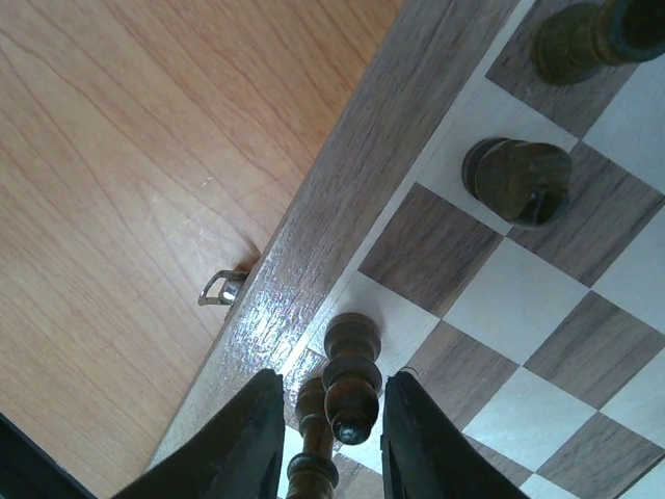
1. Is the gripper currently to the right of the checkered brown wooden board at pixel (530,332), so that it must move left? (yes/no)
No.
2. Would moving the gripper 65 millimetres in its pointing direction leave it still before the checkered brown wooden board? (yes/no)
No.
